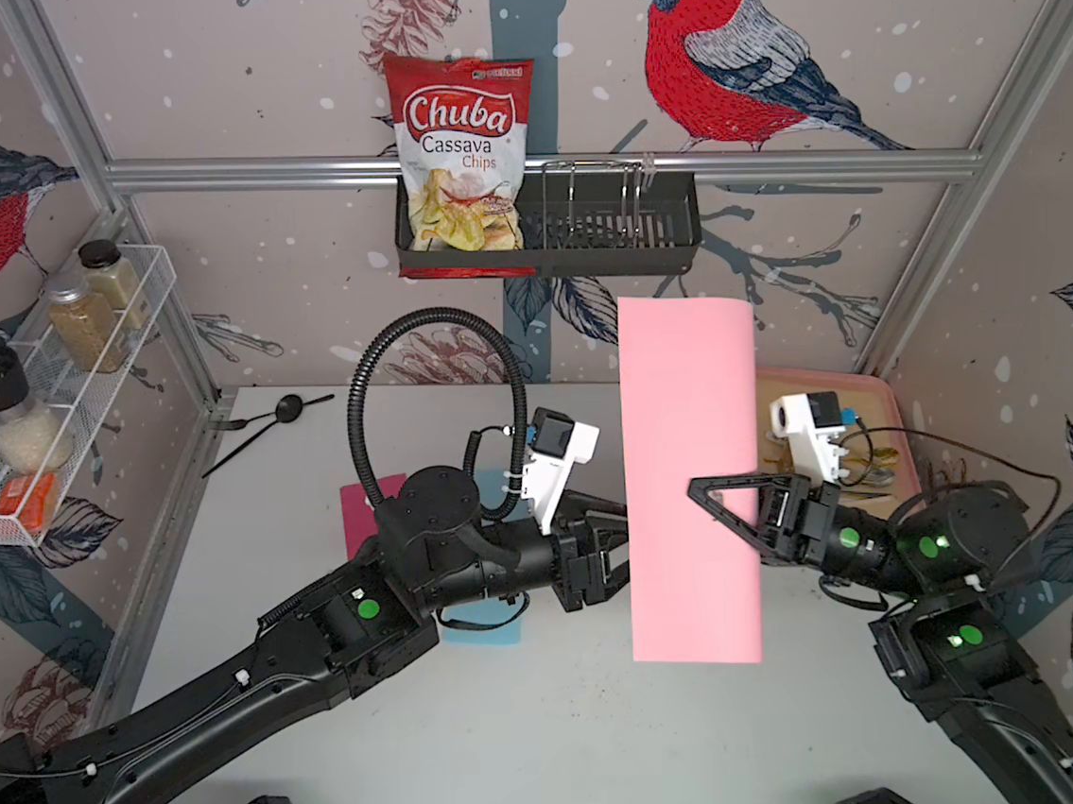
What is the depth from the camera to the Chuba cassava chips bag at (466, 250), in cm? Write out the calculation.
Opposite edges: (409, 249), (524, 250)
True span ≈ 15.0 cm
Span in pixels = sqrt((524 - 409)^2 + (250 - 249)^2) = 115 px
Focal length ≈ 690 px
Depth = focal length * true span / span in pixels = 690 * 15.0 / 115 = 90.0 cm
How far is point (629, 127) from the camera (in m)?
0.952
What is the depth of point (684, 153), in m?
0.975
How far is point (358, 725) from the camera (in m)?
0.862
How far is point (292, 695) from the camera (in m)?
0.457
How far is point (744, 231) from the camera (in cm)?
107.4
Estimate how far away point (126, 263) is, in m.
0.833
